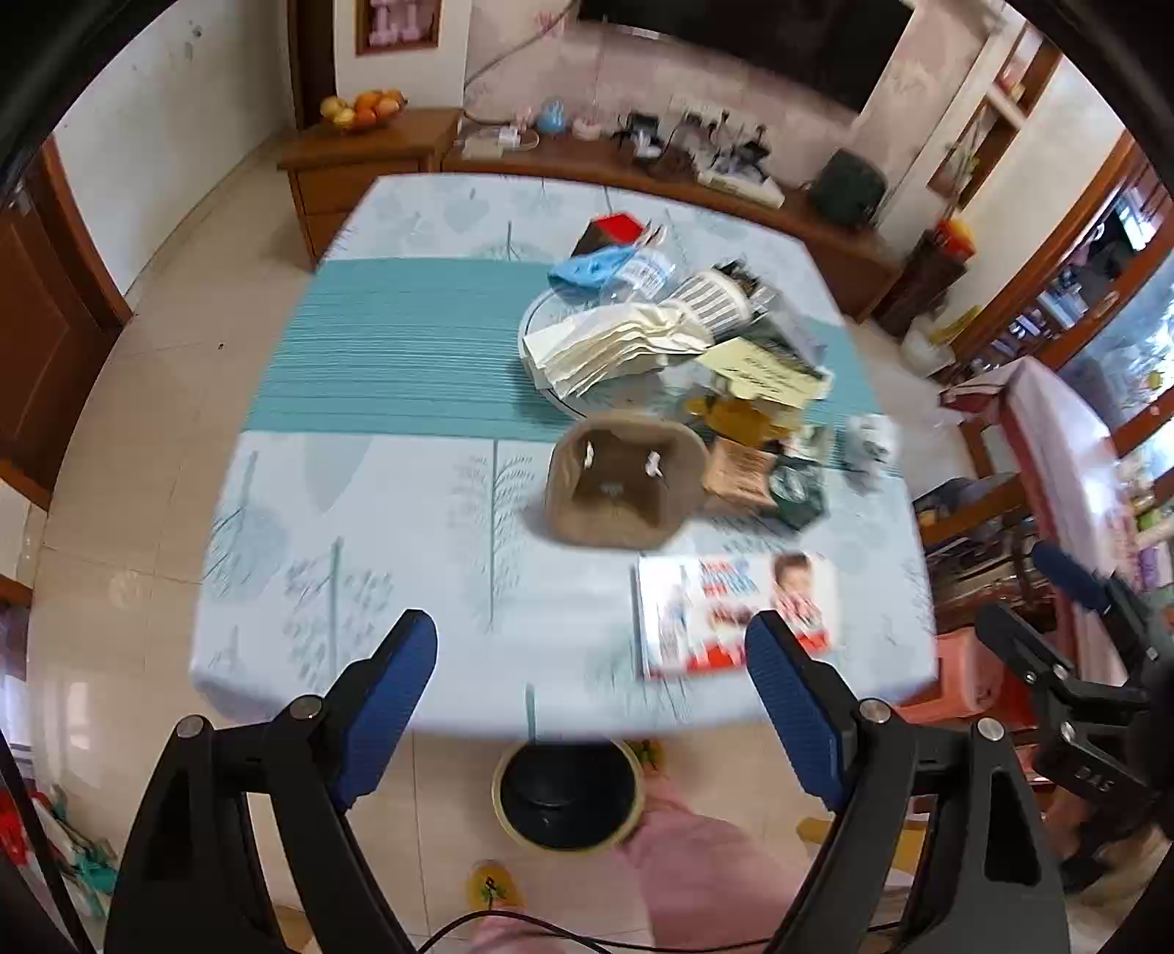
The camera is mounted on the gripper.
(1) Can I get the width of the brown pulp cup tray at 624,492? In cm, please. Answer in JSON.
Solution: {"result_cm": 11.0}
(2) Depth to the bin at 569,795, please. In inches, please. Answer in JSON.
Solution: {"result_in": 31.6}
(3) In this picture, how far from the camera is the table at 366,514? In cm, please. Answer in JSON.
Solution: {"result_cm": 31.3}
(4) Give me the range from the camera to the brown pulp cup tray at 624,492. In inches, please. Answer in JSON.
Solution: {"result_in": 13.5}
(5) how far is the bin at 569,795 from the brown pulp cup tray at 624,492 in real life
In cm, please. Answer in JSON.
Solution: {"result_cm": 78.4}
